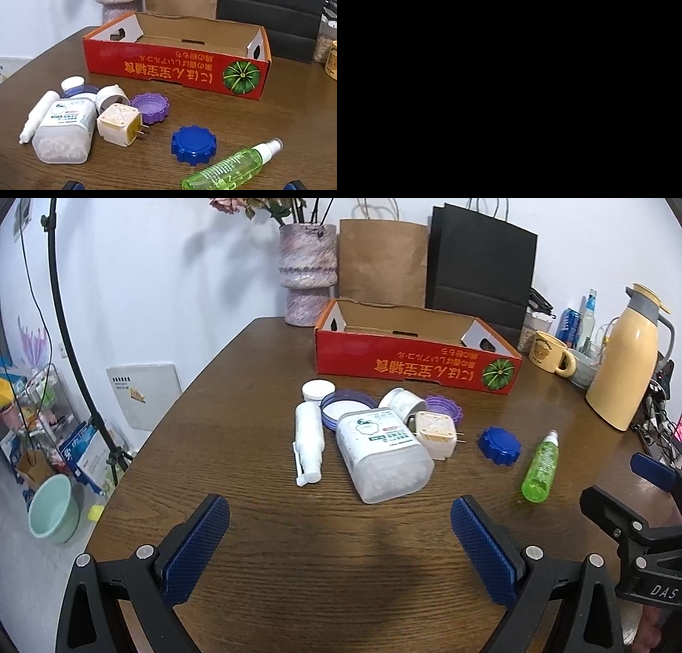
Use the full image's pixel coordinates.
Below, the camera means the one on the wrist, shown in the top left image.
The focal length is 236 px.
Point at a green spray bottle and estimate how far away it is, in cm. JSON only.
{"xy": [229, 172], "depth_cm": 21.3}
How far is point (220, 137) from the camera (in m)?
0.30
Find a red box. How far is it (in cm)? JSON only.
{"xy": [175, 69], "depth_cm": 37.5}
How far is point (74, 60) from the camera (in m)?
0.47
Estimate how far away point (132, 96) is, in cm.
36.4
